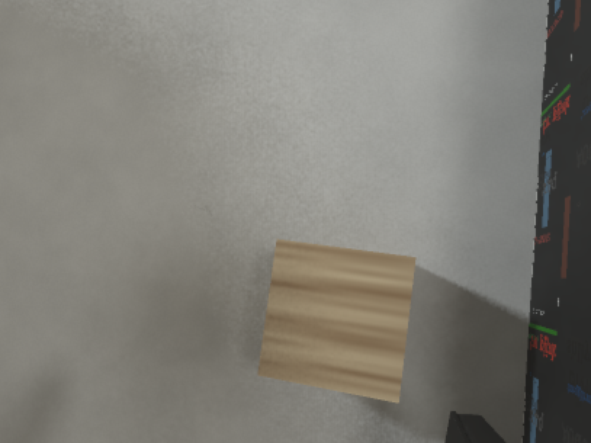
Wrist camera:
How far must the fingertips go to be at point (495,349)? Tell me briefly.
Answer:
My estimate: 9.9 centimetres.
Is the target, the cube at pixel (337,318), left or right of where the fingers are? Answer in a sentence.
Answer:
Pretty sure it's right.
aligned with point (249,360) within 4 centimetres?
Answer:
Yes.
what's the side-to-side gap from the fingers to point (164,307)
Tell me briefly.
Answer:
About 2.8 centimetres left.
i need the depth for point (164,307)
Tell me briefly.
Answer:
Approximately 19.6 centimetres.
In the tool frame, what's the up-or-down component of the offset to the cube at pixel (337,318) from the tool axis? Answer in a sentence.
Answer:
Jog 0.8 centimetres up.
